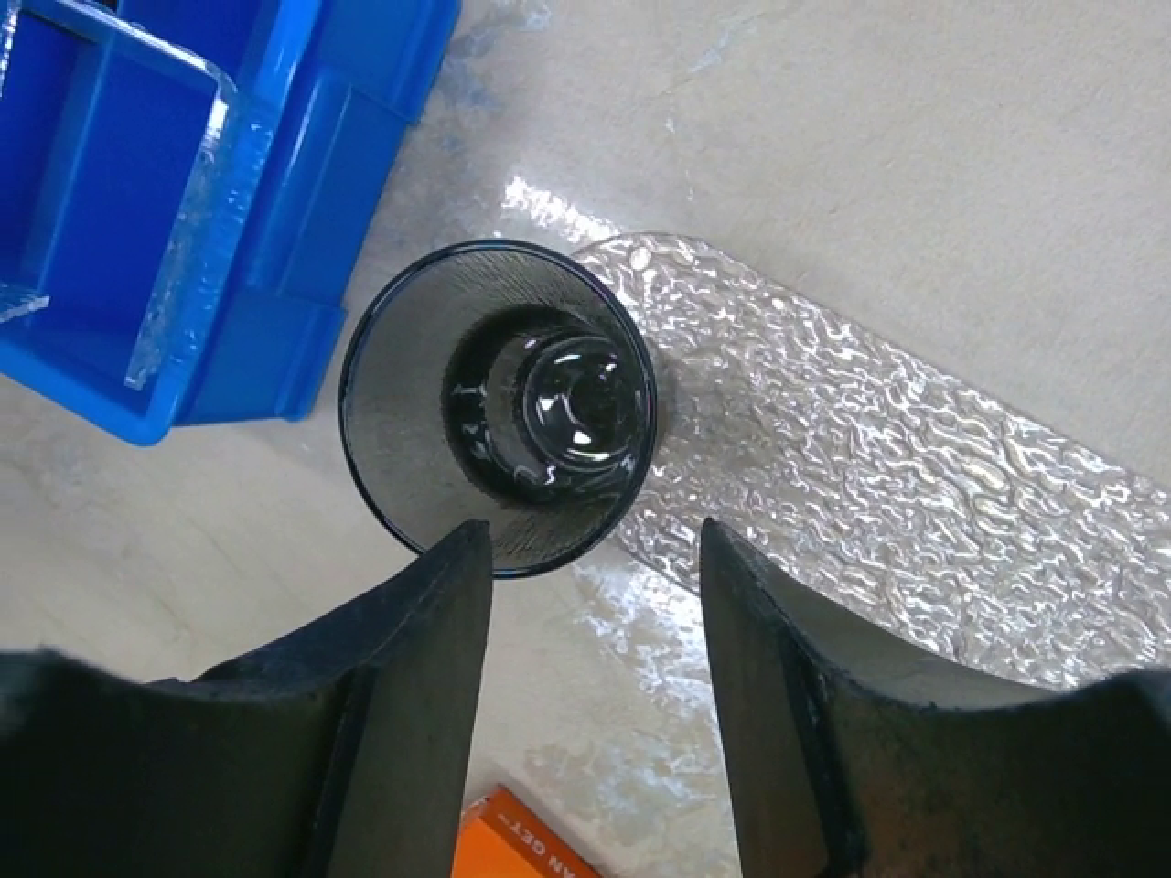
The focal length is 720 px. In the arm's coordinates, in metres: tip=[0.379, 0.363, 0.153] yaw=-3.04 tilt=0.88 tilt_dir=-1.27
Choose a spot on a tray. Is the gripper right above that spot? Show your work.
Tray: at (879, 458)
Going straight down, the gripper lands at: (615, 524)
Error right in the image: about 0.074 m
Error up in the image: about 0.012 m
Image right, in the arm's axes = (cos(yaw), sin(yaw)) = (cos(-3.04), sin(-3.04)) = (-0.995, -0.101)
Image up, in the arm's axes = (-sin(yaw), cos(yaw)) = (0.101, -0.995)
Move = error right * image right + error up * image up = 0.074 * (-0.995, -0.101) + 0.012 * (0.101, -0.995) = (-0.072, -0.019) m
Goal = tip + move = (0.379, 0.363) + (-0.072, -0.019) = (0.307, 0.344) m
Length of the move = sqrt((-0.072)^2 + (-0.019)^2) = 0.074 m
Lined up (within 0.02 m)? 0.074 >= 0.02, so no
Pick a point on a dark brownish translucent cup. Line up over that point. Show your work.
Dark brownish translucent cup: at (494, 412)
Going straight down, the gripper lands at: (615, 524)
Error right in the image: about -0.054 m
Error up in the image: about 0.029 m
Image right, in the arm's axes = (cos(yaw), sin(yaw)) = (cos(-3.04), sin(-3.04)) = (-0.995, -0.101)
Image up, in the arm's axes = (-sin(yaw), cos(yaw)) = (0.101, -0.995)
Move = error right * image right + error up * image up = -0.054 * (-0.995, -0.101) + 0.029 * (0.101, -0.995) = (0.057, -0.023) m
Goal = tip + move = (0.379, 0.363) + (0.057, -0.023) = (0.436, 0.340) m
Length of the move = sqrt(0.057^2 + (-0.023)^2) = 0.061 m
Lined up before the move (within 0.02 m)? 0.061 >= 0.02, so no
